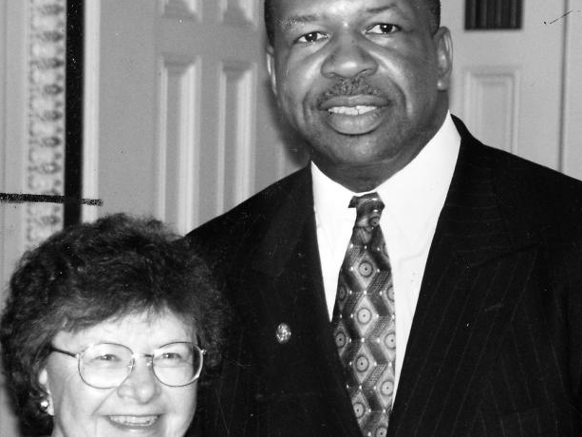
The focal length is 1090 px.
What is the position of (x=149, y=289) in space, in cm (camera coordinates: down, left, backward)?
(10, 20, -156)

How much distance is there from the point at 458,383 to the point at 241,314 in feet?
1.26

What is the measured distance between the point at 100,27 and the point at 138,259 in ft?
4.77

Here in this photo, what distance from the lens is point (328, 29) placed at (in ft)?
5.79

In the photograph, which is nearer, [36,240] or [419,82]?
[419,82]

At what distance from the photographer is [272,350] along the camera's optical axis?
1.75m

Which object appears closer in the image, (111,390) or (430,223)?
(111,390)

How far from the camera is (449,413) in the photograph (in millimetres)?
1597

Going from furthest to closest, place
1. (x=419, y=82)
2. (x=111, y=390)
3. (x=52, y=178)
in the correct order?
(x=52, y=178) > (x=419, y=82) > (x=111, y=390)

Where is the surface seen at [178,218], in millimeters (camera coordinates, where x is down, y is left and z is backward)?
(1, 332, -3257)

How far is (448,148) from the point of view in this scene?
1820mm

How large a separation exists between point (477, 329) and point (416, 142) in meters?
0.34

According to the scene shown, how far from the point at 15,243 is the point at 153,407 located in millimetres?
1514

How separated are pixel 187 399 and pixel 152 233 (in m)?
0.26

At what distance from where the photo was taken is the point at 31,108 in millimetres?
2916

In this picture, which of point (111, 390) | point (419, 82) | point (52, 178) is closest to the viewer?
point (111, 390)

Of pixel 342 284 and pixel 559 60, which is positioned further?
pixel 559 60

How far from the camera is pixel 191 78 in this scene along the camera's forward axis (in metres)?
3.24

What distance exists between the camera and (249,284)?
71.2 inches

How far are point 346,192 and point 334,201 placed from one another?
3 centimetres

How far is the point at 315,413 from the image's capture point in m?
1.68

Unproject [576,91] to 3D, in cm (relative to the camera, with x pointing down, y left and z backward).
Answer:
(-40, -89, -338)

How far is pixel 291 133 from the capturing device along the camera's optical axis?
3.63 metres
